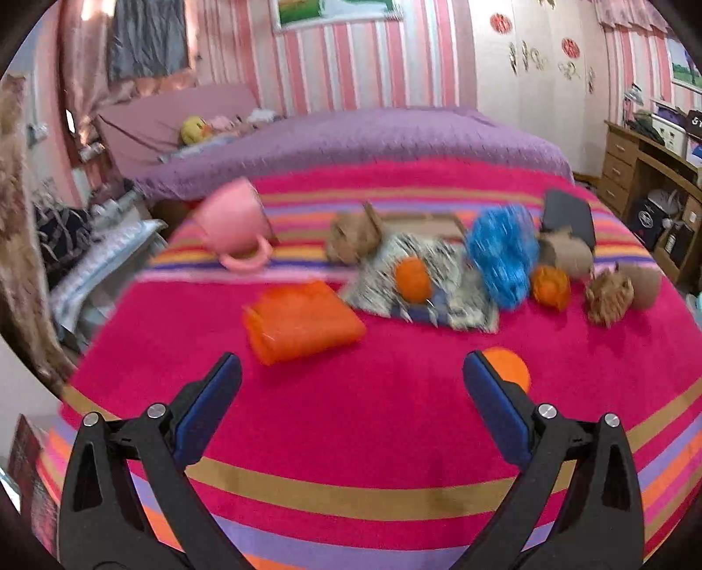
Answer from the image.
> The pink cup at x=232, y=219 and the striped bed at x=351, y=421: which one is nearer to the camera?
The striped bed
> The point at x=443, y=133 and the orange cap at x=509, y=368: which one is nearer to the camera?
The orange cap at x=509, y=368
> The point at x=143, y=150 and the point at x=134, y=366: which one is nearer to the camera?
The point at x=134, y=366
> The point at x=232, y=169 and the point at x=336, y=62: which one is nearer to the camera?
The point at x=232, y=169
